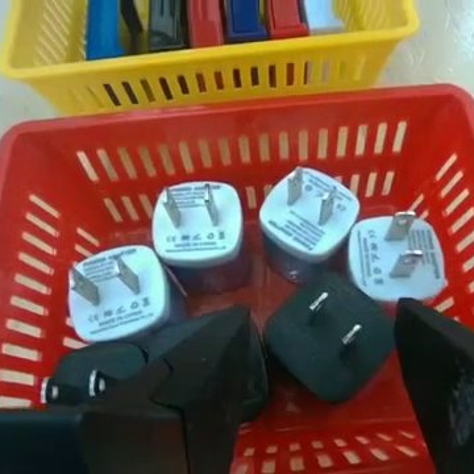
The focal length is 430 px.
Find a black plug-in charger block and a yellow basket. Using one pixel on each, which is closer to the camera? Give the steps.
Black plug-in charger block: at (328, 328), depth ≈ 12.2 cm
Yellow basket: at (314, 65), depth ≈ 16.1 cm
Compare the depths: 12.2 < 16.1
Answer: black plug-in charger block
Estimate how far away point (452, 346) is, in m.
0.077
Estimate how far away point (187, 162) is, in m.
0.154
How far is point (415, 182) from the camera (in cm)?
17.3
